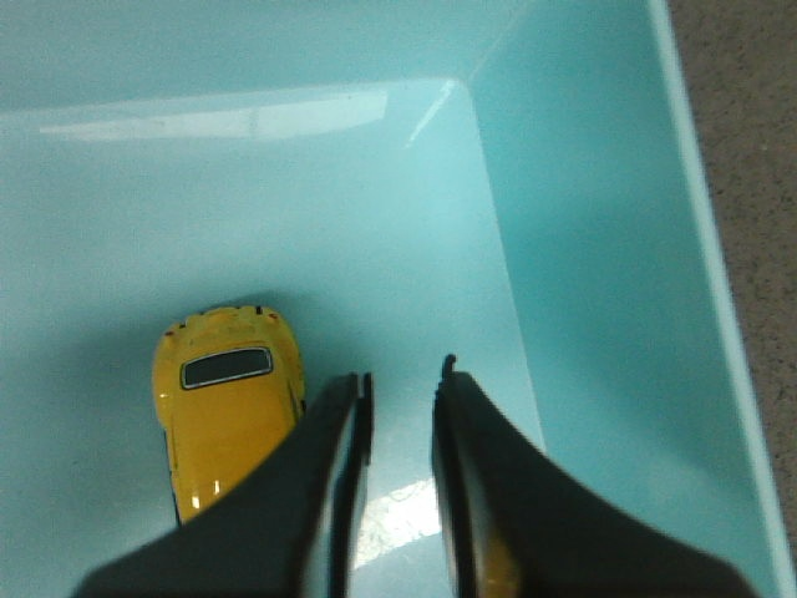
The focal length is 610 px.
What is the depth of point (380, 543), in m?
0.223
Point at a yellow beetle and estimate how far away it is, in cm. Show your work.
Pixel: (228, 379)
Endpoints: (161, 423), (303, 393)
Size in pixels = sqrt((303 - 161)^2 + (423 - 393)^2) = 145 px
Actual size ≈ 4.4 cm
Depth = focal length * actual size / size in pixels = 610 * 4.4 / 145 = 18.5 cm
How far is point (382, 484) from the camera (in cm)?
22.7
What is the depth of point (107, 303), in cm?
21.4
